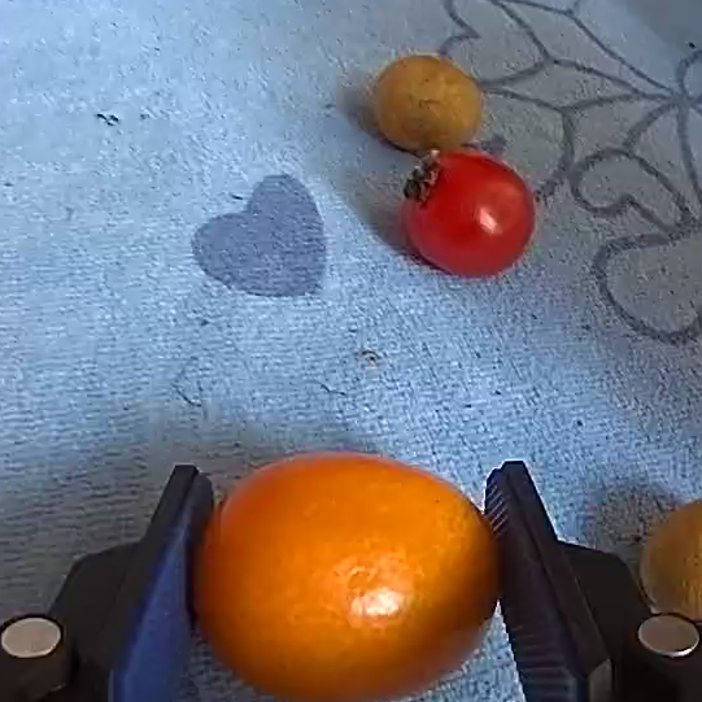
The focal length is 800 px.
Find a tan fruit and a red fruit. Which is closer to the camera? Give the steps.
Tan fruit: pixel (424, 105), depth: about 19.6 cm
Red fruit: pixel (469, 212), depth: about 17.0 cm
Comparison: 17.0 < 19.6
Closer: red fruit
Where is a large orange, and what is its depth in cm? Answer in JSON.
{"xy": [345, 580], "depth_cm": 9.2}
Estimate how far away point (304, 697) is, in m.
0.093
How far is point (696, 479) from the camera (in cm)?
15.6
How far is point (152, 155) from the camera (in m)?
0.190
